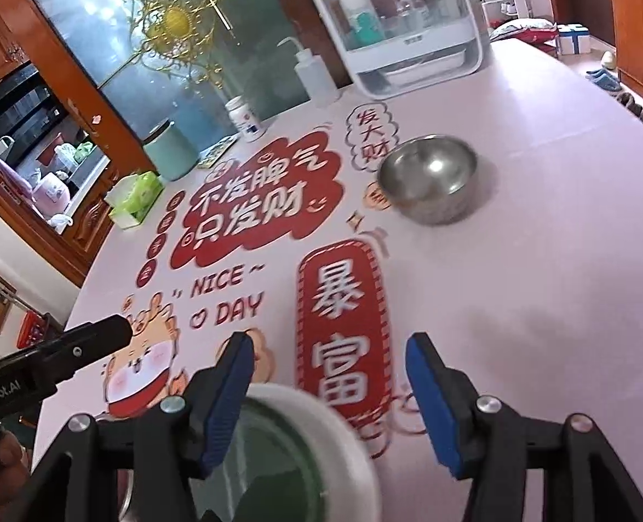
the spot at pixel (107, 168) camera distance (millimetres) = 1615
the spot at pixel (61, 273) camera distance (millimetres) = 1234
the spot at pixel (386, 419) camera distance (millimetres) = 249
